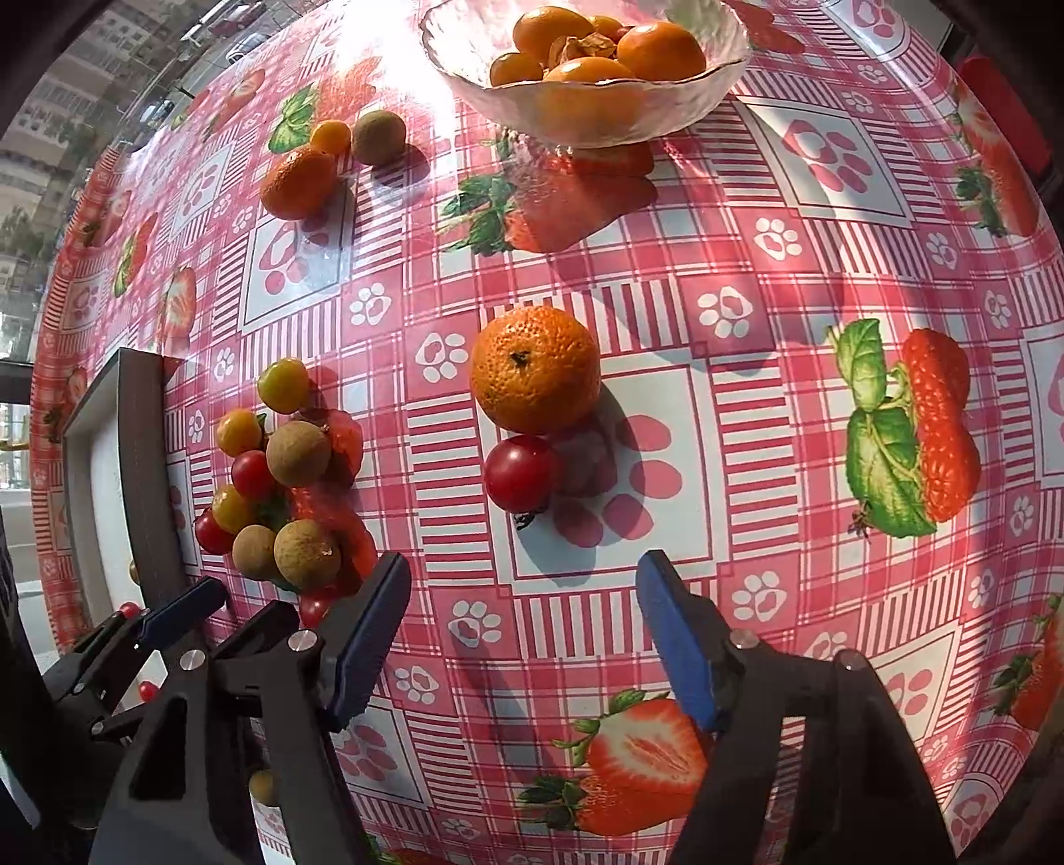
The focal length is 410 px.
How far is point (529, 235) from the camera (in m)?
0.129
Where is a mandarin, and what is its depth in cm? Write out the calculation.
Position in the image: (533, 370)
Edges: (471, 369), (600, 369)
Apparent size = 600 − 471 = 129 px
Real size ≈ 3.4 cm
Depth = focal length × real size ÷ apparent size = 410 × 3.4 ÷ 129 = 10.8 cm
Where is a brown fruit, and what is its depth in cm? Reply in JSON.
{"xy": [297, 452], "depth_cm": 12.7}
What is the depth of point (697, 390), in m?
0.117
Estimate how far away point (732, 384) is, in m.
0.114
